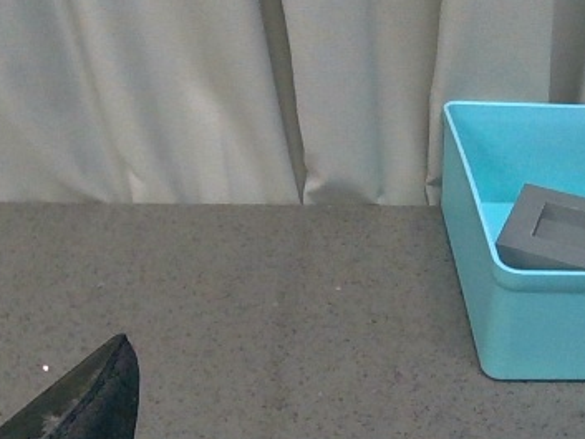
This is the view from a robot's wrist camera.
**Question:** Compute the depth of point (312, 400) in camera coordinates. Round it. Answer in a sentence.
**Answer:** Relative to the camera, point (312, 400) sits at a depth of 43 cm.

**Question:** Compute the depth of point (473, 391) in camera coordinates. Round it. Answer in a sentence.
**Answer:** Relative to the camera, point (473, 391) sits at a depth of 43 cm.

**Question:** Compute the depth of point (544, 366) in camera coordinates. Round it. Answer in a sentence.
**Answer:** Relative to the camera, point (544, 366) sits at a depth of 42 cm.

